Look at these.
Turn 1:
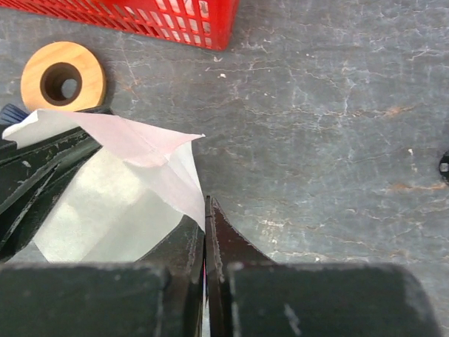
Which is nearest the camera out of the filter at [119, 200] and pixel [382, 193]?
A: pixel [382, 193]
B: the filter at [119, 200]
B
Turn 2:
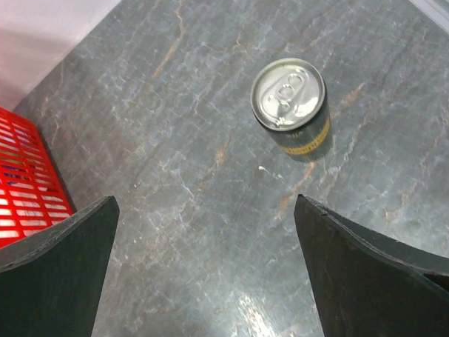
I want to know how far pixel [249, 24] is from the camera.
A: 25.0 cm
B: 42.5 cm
B
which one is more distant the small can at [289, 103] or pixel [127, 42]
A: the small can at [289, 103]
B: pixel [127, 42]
B
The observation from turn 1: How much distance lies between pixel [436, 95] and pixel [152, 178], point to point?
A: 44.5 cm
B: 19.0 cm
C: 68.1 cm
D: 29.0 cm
A
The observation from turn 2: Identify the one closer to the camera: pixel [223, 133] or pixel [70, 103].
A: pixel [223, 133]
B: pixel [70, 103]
A
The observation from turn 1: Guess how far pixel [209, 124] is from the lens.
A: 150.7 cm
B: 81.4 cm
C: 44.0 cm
C
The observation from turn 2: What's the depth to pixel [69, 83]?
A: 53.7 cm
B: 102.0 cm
A
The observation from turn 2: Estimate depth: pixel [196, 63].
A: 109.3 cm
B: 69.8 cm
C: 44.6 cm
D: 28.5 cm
C
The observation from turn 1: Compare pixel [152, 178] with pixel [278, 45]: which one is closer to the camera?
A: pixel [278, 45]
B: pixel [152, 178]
B
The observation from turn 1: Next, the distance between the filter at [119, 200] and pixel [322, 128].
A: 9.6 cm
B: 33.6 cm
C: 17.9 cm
B
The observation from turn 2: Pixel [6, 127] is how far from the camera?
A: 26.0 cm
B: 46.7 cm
B
